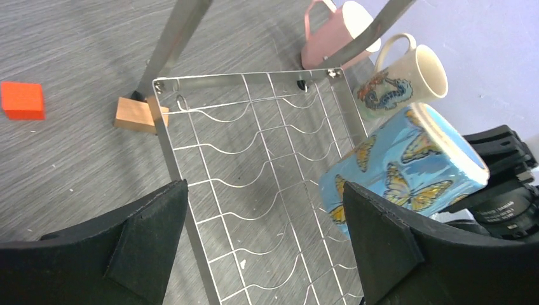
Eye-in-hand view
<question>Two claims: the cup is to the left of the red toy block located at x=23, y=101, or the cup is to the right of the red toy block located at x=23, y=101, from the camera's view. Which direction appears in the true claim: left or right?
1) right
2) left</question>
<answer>1</answer>
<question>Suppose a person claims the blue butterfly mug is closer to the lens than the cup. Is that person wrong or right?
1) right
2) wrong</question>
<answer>1</answer>
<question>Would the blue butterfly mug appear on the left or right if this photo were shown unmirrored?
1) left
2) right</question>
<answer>2</answer>
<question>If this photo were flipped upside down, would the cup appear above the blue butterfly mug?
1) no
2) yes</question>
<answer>1</answer>
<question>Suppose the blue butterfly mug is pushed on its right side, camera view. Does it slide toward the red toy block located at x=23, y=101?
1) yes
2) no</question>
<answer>1</answer>
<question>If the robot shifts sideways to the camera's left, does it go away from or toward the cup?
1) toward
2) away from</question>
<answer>2</answer>
